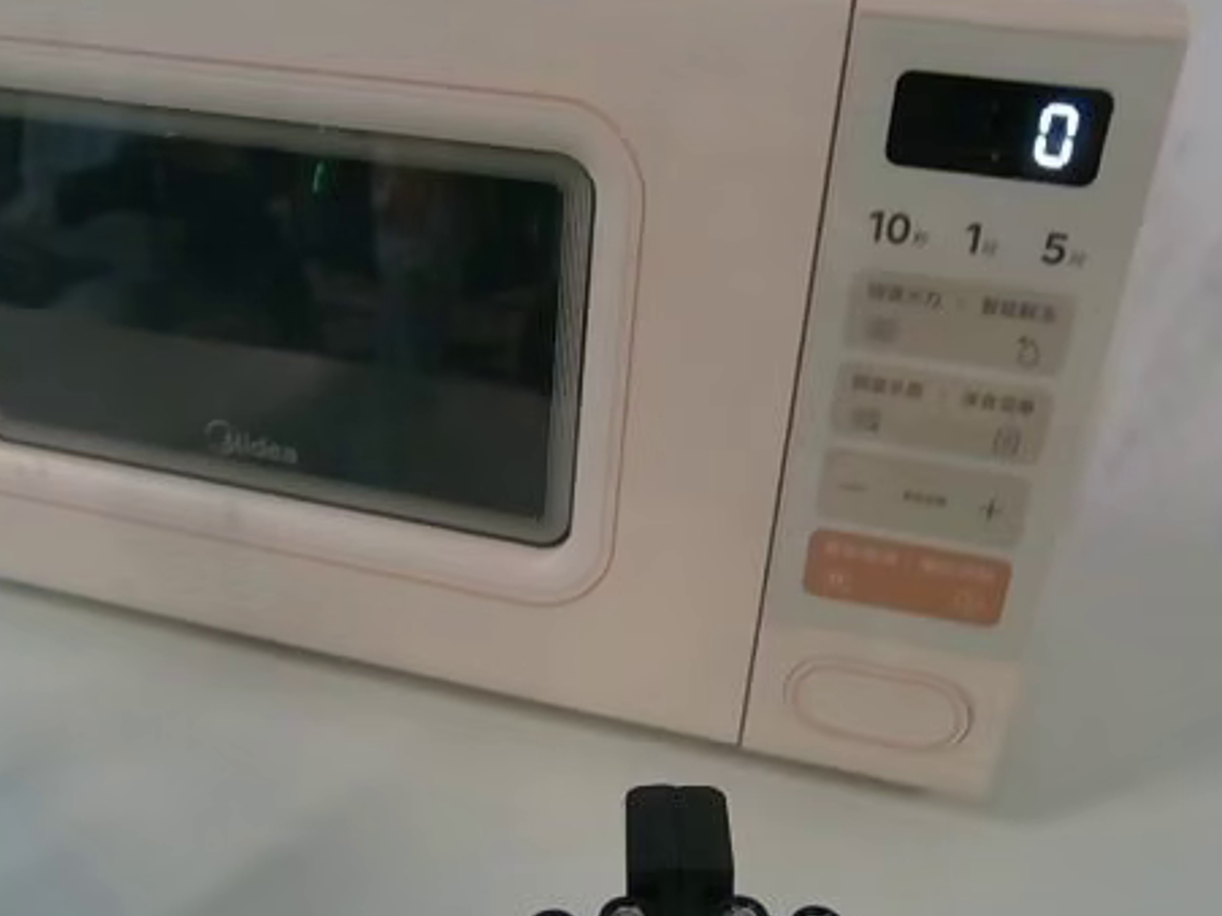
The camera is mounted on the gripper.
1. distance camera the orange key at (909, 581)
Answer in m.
0.314 meters
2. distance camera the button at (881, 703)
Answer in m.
0.330 meters
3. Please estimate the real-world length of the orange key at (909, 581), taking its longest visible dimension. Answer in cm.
5.7 centimeters
